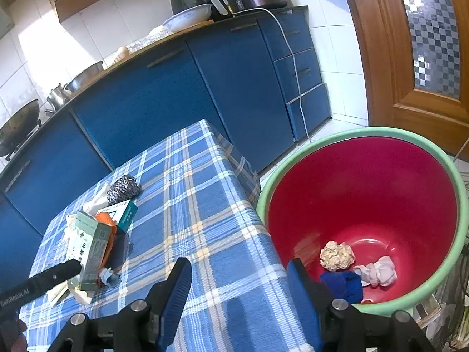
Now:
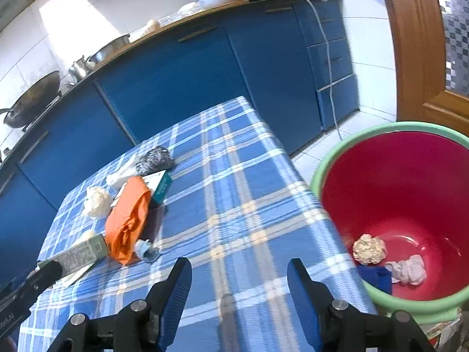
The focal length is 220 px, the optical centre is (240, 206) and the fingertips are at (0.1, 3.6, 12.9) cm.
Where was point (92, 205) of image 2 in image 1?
[70, 232]
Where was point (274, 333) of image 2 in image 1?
[213, 336]
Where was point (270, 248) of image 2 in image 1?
[211, 263]
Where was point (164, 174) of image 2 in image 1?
[129, 203]
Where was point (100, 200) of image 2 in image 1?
[77, 227]
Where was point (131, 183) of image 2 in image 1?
[102, 212]
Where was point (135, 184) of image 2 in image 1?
[106, 212]
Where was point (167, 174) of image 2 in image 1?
[132, 202]
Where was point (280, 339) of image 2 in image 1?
[218, 341]
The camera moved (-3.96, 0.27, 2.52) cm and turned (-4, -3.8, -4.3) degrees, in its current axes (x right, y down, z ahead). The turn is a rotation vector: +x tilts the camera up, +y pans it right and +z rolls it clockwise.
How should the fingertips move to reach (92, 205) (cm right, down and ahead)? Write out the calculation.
Same point in image 1: (70, 232)
Lens distortion: too large to triangulate
Estimated depth ≈ 27.4 cm
Right of the camera ≈ -22.2 cm
Down from the camera ≈ 0.0 cm
From the fingertips = (right, down, depth) - fingertips = (-22.2, 0.0, 27.4) - (0.1, 3.6, 12.9) = (-22.3, -3.6, 14.5) cm
Between the fingers? no
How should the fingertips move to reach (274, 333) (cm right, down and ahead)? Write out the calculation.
Same point in image 1: (213, 336)
Lens distortion: too large to triangulate
Estimated depth ≈ 12.4 cm
Right of the camera ≈ 2.2 cm
Down from the camera ≈ 8.2 cm
From the fingertips = (right, down, depth) - fingertips = (2.2, 8.2, 12.4) - (0.1, 3.6, 12.9) = (2.1, 4.6, -0.5) cm
Between the fingers? no
